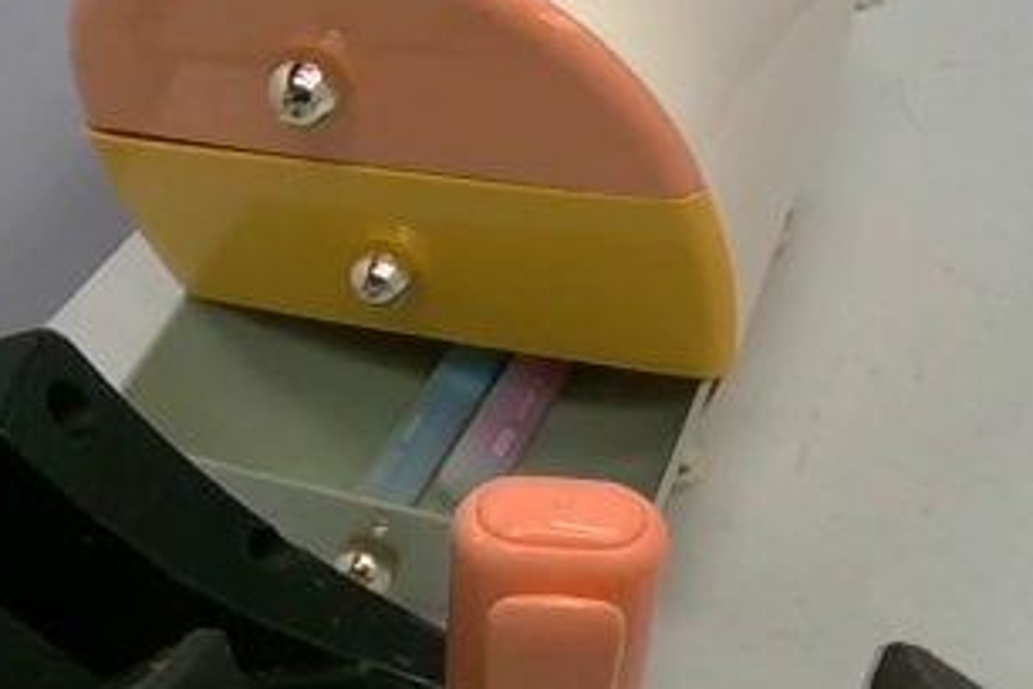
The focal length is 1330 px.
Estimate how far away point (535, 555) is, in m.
0.14
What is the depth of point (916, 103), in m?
0.62
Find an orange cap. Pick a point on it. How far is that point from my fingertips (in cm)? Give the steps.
Where the fingertips would meet: pixel (549, 678), depth ≈ 14.9 cm
Orange cap: pixel (555, 558), depth ≈ 14.0 cm
Ahead = object depth − fingertip depth = 14.0 − 14.9 = -0.9 cm
Right of the fingertips ≈ 0.1 cm
Down from the fingertips ≈ -1.4 cm
Distance = √(ahead² + right² + down²) = √((-0.9)² + 0.1² + (-1.4)²) = 1.7 cm
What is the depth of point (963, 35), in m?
0.64
